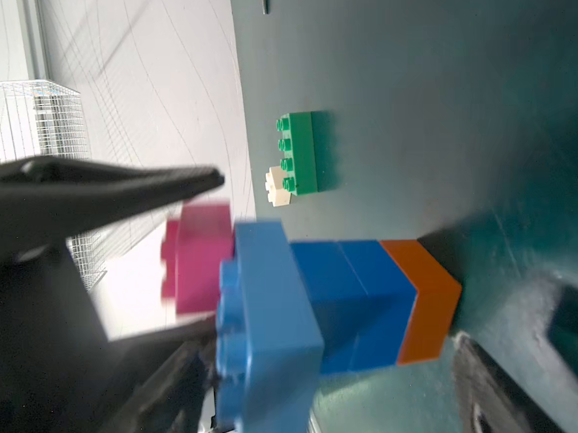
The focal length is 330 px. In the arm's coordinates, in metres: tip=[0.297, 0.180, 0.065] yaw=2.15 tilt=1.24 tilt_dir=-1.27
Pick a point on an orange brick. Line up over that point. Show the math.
Orange brick: pixel (439, 290)
Spot straight below the gripper: (482, 321)
Gap right in the picture ≈ -0.009 m
Gap up in the picture ≈ 0.007 m
Picture right, in the arm's axes = (cos(yaw), sin(yaw)) = (cos(2.15), sin(2.15)) = (-0.547, 0.837)
Picture up, in the arm's axes = (-sin(yaw), cos(yaw)) = (-0.837, -0.547)
Move = gap right × picture right + gap up × picture up = -0.009 × (-0.547, 0.837) + 0.007 × (-0.837, -0.547) = (-0.001, -0.011) m
Goal = tip + move = (0.297, 0.180) + (-0.001, -0.011) = (0.296, 0.169) m
Length of the move = √((-0.001)² + (-0.011)²) = 0.011 m
Already lined up (within 0.02 m)? 0.011 < 0.02, so yes
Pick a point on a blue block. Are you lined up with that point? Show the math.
Blue block: pixel (271, 345)
Spot straight below the gripper: (482, 321)
Gap right in the picture ≈ 0.007 m, after correcting for the viewing angle (in raw pixels, the point is left of the landing spot)
Gap up in the picture ≈ 0.014 m, after correcting for the viewing angle (in raw pixels, the point is below the landing spot)
Picture right, in the arm's axes = (cos(yaw), sin(yaw)) = (cos(2.15), sin(2.15)) = (-0.547, 0.837)
Picture up, in the arm's axes = (-sin(yaw), cos(yaw)) = (-0.837, -0.547)
Move = gap right × picture right + gap up × picture up = 0.007 × (-0.547, 0.837) + 0.014 × (-0.837, -0.547) = (-0.016, -0.002) m
Goal = tip + move = (0.297, 0.180) + (-0.016, -0.002) = (0.281, 0.178) m
Length of the move = √((-0.016)² + (-0.002)²) = 0.016 m
Lined up (within 0.02 m)? 0.016 < 0.02, so yes
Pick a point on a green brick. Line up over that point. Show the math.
Green brick: pixel (294, 124)
Spot straight below the gripper: (482, 321)
Gap right in the picture ≈ -0.187 m
Gap up in the picture ≈ 0.050 m
Picture right, in the arm's axes = (cos(yaw), sin(yaw)) = (cos(2.15), sin(2.15)) = (-0.547, 0.837)
Picture up, in the arm's axes = (-sin(yaw), cos(yaw)) = (-0.837, -0.547)
Move = gap right × picture right + gap up × picture up = -0.187 × (-0.547, 0.837) + 0.050 × (-0.837, -0.547) = (0.060, -0.184) m
Goal = tip + move = (0.297, 0.180) + (0.060, -0.184) = (0.357, -0.004) m
Length of the move = √(0.060² + (-0.184)²) = 0.194 m
Already lined up (within 0.02 m)? 0.194 ≥ 0.02, so no
